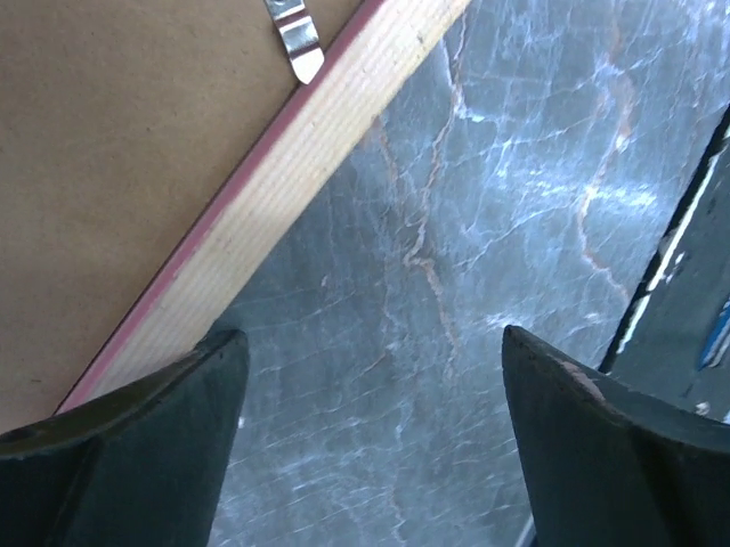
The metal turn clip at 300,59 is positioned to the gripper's left.
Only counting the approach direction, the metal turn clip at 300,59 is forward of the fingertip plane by 3.0 cm.
